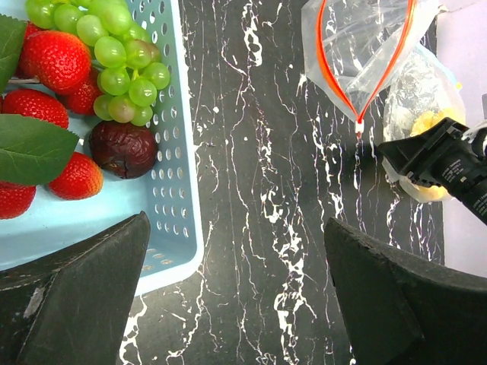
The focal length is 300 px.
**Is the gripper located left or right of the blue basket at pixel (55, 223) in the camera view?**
Right.

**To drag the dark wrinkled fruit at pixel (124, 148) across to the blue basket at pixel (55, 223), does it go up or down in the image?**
Down.

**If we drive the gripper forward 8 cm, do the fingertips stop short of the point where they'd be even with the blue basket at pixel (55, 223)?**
No.

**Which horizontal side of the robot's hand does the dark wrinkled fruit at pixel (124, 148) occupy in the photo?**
Left.

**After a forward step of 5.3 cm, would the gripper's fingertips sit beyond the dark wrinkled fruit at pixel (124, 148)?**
No.

